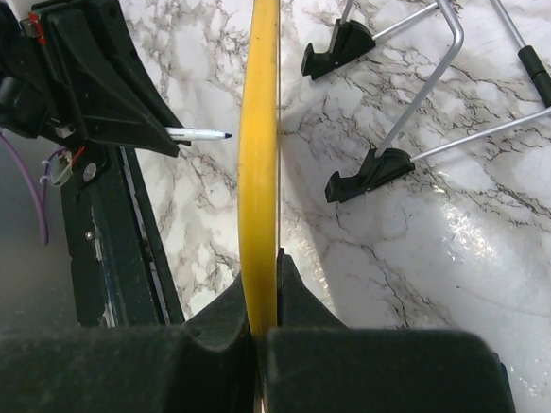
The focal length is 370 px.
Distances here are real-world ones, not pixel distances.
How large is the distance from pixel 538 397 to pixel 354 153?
0.22 m

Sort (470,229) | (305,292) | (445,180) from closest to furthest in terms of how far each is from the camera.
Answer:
(305,292) < (470,229) < (445,180)

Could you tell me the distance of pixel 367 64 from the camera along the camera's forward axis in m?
0.36

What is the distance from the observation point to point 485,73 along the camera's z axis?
292 mm

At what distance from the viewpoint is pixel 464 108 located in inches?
11.51

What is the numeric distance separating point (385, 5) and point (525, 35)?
13.8 cm

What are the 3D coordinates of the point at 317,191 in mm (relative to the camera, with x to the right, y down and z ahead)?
(38, -14, 342)

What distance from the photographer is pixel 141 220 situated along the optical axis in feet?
1.53

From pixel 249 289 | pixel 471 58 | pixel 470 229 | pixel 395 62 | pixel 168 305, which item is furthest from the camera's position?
pixel 168 305

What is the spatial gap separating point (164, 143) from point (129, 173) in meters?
0.23

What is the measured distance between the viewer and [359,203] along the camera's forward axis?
1.034ft

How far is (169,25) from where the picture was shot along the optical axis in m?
0.58

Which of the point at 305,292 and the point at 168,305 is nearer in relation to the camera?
the point at 305,292

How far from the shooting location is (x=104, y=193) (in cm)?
52.3

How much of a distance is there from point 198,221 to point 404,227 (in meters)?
0.23

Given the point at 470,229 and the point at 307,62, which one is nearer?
the point at 470,229

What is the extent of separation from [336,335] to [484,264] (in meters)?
0.26

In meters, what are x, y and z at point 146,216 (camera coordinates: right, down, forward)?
(-0.160, 0.013, 0.464)

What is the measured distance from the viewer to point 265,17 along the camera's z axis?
0.10 metres

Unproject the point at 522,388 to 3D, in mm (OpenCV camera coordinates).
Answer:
(152, 112, 218)

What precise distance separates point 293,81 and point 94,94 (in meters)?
0.20

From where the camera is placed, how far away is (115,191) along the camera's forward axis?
510mm
